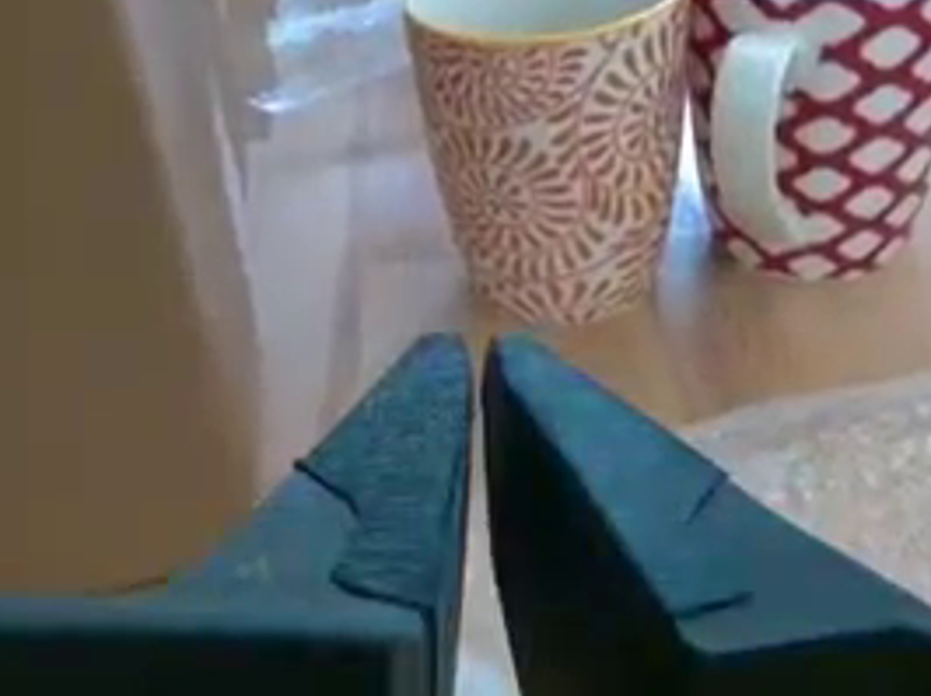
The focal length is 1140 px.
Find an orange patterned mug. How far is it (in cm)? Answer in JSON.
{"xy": [558, 124], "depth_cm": 31.7}
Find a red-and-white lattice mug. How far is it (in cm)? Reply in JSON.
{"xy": [838, 75], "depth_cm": 32.1}
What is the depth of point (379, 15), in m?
0.59
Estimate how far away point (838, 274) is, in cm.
36.2
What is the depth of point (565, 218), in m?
0.33
